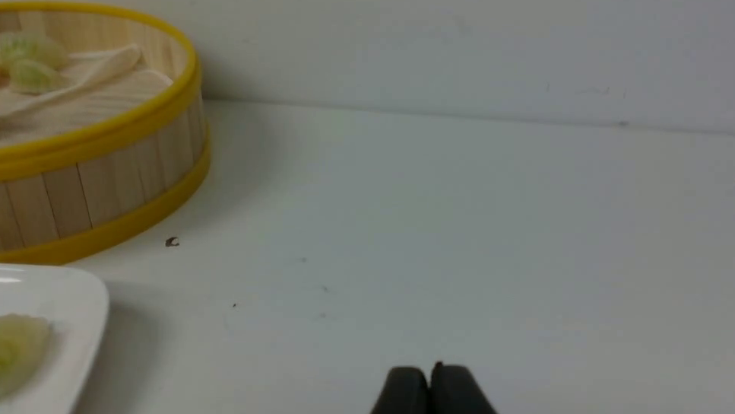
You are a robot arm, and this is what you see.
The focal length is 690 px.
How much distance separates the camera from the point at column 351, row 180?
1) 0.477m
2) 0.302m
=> 1
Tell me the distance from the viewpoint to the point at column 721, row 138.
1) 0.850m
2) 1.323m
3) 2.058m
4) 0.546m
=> 4
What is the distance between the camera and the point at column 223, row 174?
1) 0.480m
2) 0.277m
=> 1
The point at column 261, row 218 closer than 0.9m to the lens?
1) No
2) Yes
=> 2
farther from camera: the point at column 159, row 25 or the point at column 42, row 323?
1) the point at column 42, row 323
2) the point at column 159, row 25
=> 2
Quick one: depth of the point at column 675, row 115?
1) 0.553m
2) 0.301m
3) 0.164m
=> 1
